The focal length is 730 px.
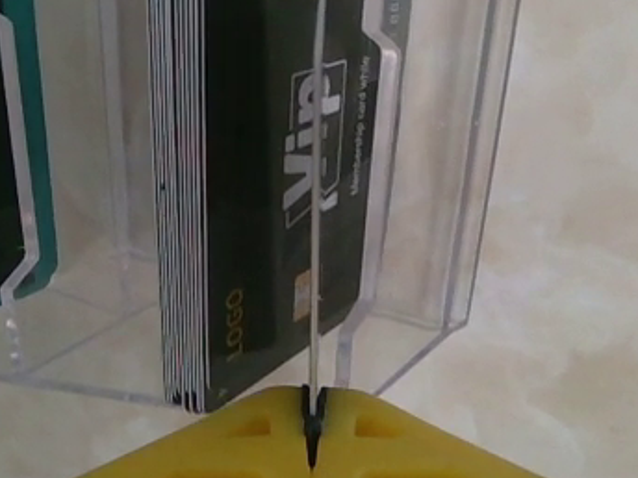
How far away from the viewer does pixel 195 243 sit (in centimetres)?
12.2

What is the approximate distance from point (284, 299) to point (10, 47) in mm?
73

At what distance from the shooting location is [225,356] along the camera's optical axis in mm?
137

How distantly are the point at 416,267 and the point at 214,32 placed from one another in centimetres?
8.8

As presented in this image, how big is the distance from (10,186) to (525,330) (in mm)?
121

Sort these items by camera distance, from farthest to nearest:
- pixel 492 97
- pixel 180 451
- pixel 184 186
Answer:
1. pixel 492 97
2. pixel 184 186
3. pixel 180 451

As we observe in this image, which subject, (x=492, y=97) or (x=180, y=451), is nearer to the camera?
(x=180, y=451)

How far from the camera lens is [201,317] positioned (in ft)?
0.424

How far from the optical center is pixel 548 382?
18.0cm

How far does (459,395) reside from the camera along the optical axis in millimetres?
190

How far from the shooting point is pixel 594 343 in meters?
0.171

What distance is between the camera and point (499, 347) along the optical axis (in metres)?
0.180

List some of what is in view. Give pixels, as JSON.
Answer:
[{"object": "clear plastic box", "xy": [488, 84]}]

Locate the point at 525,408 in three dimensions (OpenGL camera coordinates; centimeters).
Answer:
(5.1, -4.1, -18.5)

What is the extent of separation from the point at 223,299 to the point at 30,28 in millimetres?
69

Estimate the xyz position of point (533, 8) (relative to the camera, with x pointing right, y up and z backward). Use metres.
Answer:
(0.042, 0.046, -0.141)

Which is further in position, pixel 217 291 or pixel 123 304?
pixel 123 304

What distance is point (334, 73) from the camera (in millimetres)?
130
